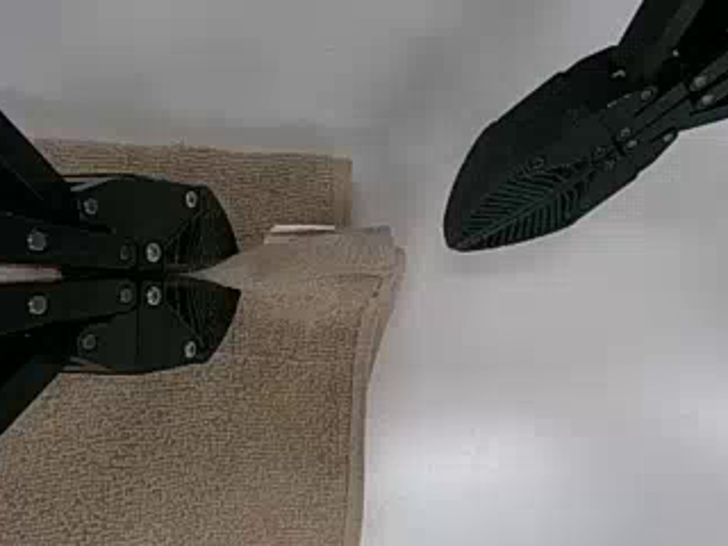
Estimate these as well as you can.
Give the depth of pixel <101, 92> relative to the camera. In centimeters, please.
=> 22cm
Depth of the towel at pixel <189, 437> from the viewer? In centimeters, please.
=> 25cm
Looking at this photo, is pixel <499, 433> farther from the camera than pixel <558, 221>? Yes or no?
=> Yes
What is the distance between the camera and pixel <651, 394>? In centimeters, please.
=> 36cm
From where this photo was taken, how far away is pixel <378, 301>? In centimeters, please.
=> 25cm
Checking: how far is the towel at pixel <189, 437> from pixel <378, 301>? In centimeters, please.
=> 11cm
